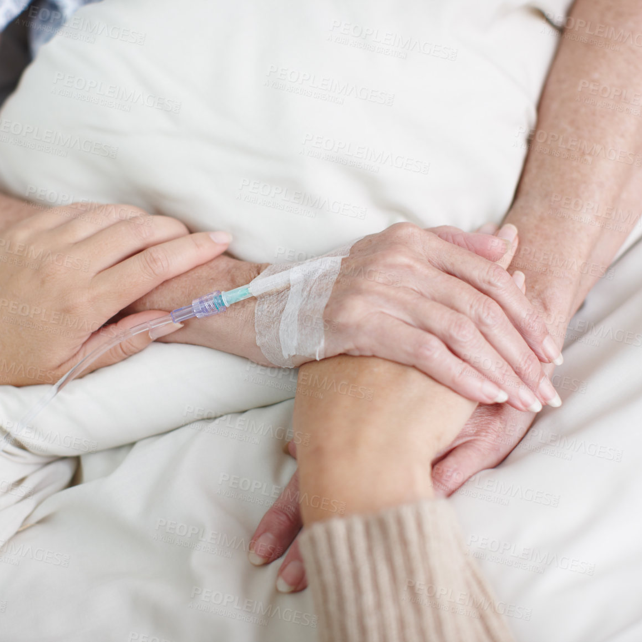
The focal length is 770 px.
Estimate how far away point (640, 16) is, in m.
0.47
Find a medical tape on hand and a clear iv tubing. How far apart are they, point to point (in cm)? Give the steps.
Medical tape on hand: pixel (296, 310), depth ≈ 40.5 cm
Clear iv tubing: pixel (117, 336), depth ≈ 43.5 cm
Offset across the image ≈ 10.2 cm
Depth offset = 43.5 − 40.5 = 3.0 cm
Straight-line distance = √(offset across the image² + depth offset²) = √(10.2² + 3.0²) = 10.6 cm
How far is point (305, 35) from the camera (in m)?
0.44
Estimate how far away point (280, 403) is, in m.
0.45
